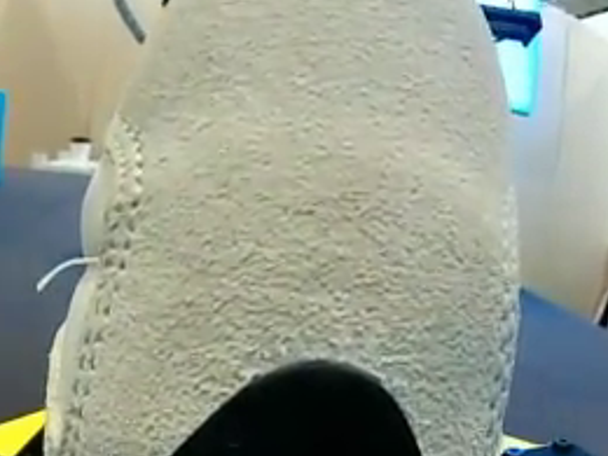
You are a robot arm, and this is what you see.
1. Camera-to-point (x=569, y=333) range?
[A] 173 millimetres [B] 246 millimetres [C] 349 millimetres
C
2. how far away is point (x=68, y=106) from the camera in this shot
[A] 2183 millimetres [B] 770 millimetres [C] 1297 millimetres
A
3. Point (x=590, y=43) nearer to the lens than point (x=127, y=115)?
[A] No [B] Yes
A
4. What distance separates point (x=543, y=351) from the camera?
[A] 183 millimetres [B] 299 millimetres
B
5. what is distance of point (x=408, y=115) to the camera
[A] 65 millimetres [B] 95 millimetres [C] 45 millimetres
A
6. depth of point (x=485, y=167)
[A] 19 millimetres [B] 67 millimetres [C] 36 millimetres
B
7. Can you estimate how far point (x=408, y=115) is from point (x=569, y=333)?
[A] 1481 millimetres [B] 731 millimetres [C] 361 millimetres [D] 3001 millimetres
C
